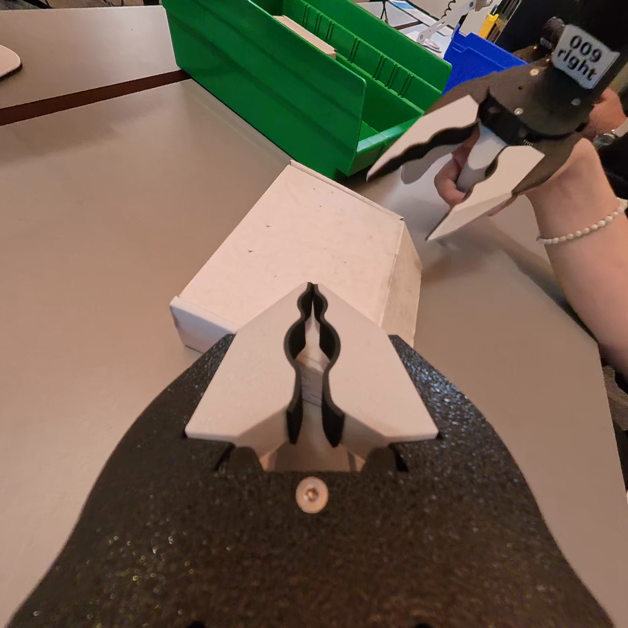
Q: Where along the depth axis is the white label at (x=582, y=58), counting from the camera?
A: approx. 18.4cm
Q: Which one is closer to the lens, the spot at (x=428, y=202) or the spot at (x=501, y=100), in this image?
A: the spot at (x=501, y=100)
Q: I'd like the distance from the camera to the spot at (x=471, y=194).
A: approx. 19.2cm
